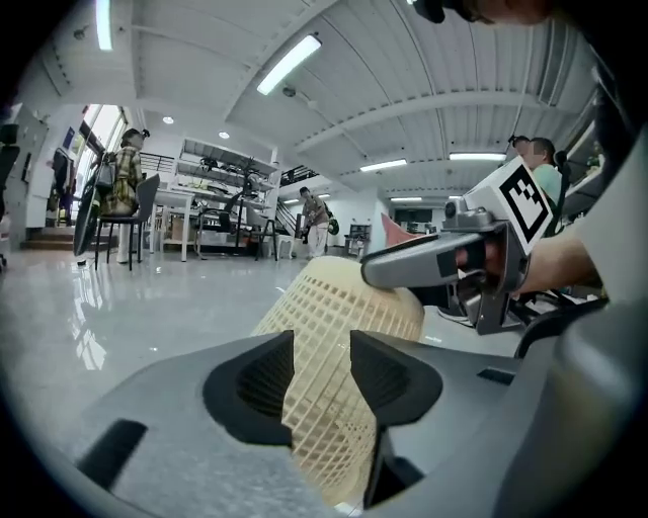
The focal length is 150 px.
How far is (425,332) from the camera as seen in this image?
23.04 inches

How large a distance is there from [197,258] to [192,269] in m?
0.675

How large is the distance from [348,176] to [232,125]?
145.69 inches

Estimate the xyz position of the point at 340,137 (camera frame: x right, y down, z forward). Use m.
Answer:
(0.401, -2.734, 2.978)

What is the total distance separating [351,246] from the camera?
5.744 metres

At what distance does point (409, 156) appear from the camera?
3.190 m

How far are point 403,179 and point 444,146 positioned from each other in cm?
212.7

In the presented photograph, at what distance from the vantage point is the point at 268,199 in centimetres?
322.5

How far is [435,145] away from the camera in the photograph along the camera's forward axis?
8.137 feet

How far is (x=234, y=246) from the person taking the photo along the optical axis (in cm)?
254.1

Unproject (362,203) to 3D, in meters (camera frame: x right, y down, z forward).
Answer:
(1.439, -1.893, 5.281)

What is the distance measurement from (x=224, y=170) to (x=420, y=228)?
21.249 ft

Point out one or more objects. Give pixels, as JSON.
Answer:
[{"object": "lattice", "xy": [344, 294]}]

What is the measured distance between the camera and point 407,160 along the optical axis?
3383 mm

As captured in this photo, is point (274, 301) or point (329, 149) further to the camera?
point (329, 149)

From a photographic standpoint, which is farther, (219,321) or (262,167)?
(262,167)

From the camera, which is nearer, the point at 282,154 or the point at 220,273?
the point at 220,273

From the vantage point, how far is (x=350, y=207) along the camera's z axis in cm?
551.4
